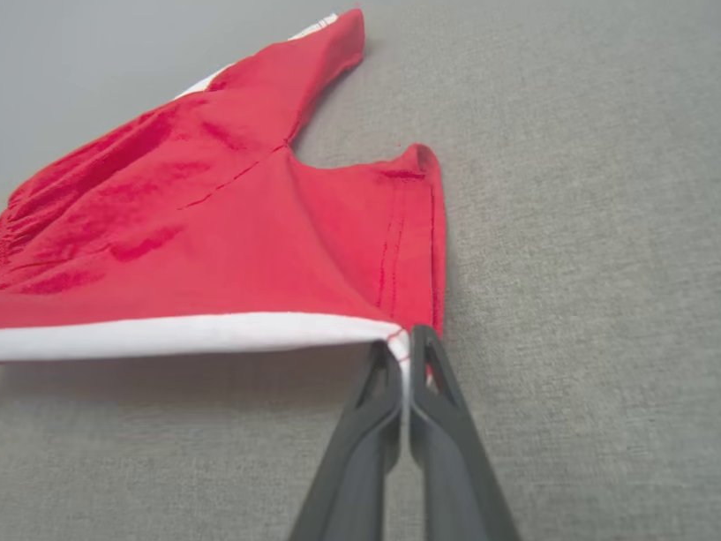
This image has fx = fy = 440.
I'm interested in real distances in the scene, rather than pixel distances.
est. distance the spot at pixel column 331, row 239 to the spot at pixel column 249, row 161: 11 centimetres
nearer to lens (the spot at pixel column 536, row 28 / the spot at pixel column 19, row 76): the spot at pixel column 536, row 28
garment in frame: yes
